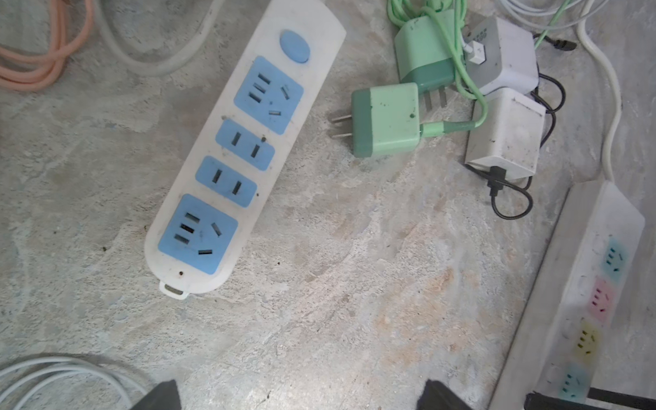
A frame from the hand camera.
the mint green plug at pixel x=385, y=119 z-depth: 19.9 centimeters.
depth of the surface at x=29, y=90: 14.3 centimeters.
the surface at x=548, y=390 vs the surface at x=107, y=401 nearer: The surface at x=107, y=401.
lens-to-surface at x=323, y=68 distance: 18.7 centimeters.
the surface at x=156, y=292 depth (from camera): 16.2 centimeters.
distance camera to the surface at x=8, y=385: 12.9 centimeters.
